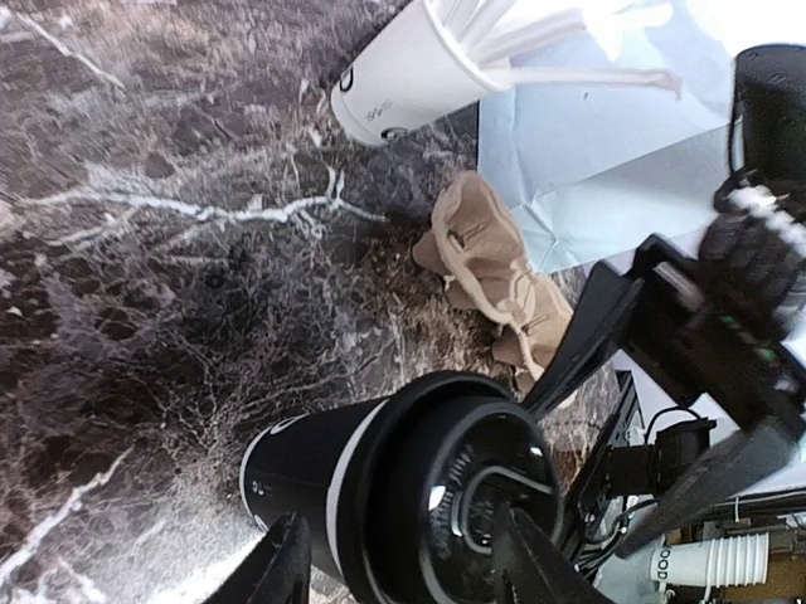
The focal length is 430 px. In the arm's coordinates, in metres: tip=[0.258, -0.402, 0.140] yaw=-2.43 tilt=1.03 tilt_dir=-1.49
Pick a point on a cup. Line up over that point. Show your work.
Cup: pixel (412, 76)
Going straight down, the gripper lands at: (366, 526)
Gap right in the image ≈ 0.058 m
Gap up in the image ≈ 0.231 m
Image right, in the arm's axes = (cos(yaw), sin(yaw)) = (cos(-2.43), sin(-2.43)) = (-0.757, -0.653)
Image up, in the arm's axes = (-sin(yaw), cos(yaw)) = (0.653, -0.757)
Move = gap right × image right + gap up × image up = 0.058 × (-0.757, -0.653) + 0.231 × (0.653, -0.757) = (0.107, -0.213) m
Target = tip + move = (0.258, -0.402) + (0.107, -0.213) = (0.365, -0.615) m
Length of the move = √(0.107² + (-0.213)²) = 0.238 m
Lined up before the move (within 0.02 m)? 0.238 ≥ 0.02, so no
